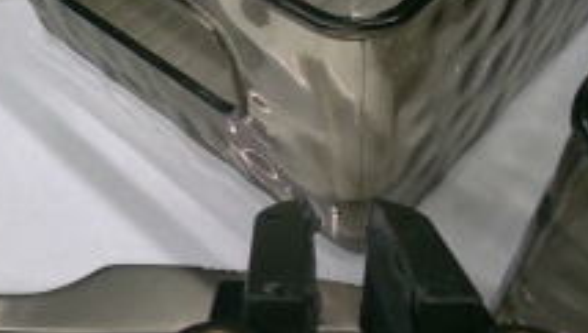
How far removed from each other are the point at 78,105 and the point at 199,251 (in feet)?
0.230

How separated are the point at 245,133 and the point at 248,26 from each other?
1.55 inches

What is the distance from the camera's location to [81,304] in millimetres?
148

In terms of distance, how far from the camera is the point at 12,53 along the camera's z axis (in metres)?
0.210

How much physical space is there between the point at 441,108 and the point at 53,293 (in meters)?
0.106

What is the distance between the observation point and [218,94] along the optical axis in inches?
5.75

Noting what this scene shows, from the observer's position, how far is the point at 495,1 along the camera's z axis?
0.396ft

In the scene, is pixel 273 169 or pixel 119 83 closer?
pixel 273 169

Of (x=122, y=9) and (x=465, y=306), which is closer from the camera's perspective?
(x=465, y=306)

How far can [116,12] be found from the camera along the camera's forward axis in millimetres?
215

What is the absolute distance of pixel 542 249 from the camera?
0.100 m

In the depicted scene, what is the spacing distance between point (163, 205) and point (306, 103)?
2.71 inches

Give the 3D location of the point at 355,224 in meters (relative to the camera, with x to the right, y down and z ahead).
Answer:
(0.015, 0.014, 0.144)

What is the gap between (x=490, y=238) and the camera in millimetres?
152

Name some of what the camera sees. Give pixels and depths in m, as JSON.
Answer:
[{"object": "knife", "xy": [108, 295], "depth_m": 0.149}]

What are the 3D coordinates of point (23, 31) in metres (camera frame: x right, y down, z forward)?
(-0.098, -0.049, 0.216)

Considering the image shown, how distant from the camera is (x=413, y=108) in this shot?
0.118m

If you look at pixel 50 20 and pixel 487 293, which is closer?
pixel 487 293
